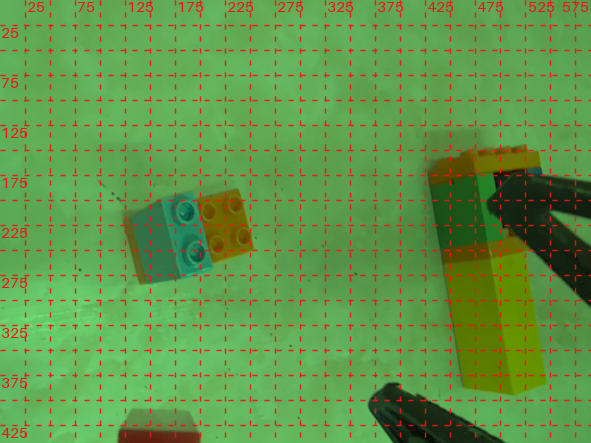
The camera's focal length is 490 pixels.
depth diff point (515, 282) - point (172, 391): 11.7 cm.
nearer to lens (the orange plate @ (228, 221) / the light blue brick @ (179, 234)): The light blue brick.
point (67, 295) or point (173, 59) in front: Point (67, 295).
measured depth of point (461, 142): 39.3 cm.
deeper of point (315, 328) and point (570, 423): Point (570, 423).
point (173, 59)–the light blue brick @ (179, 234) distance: 10.9 cm.
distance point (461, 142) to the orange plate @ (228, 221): 21.3 cm.
